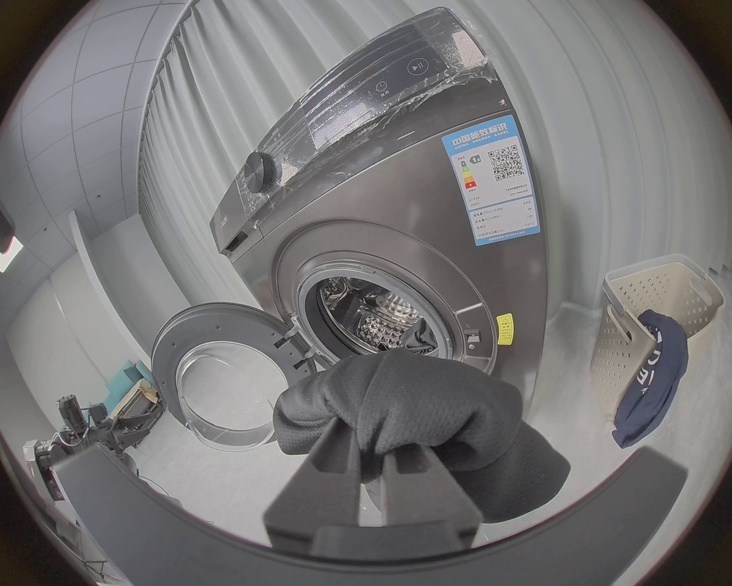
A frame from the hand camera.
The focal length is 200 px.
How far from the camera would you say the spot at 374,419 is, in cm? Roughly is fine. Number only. 6
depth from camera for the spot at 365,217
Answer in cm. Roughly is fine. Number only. 23
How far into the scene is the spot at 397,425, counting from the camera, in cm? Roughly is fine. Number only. 6
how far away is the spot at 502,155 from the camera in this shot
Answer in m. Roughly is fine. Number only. 0.13
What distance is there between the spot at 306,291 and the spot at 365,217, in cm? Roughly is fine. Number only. 20
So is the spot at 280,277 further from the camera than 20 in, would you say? nope
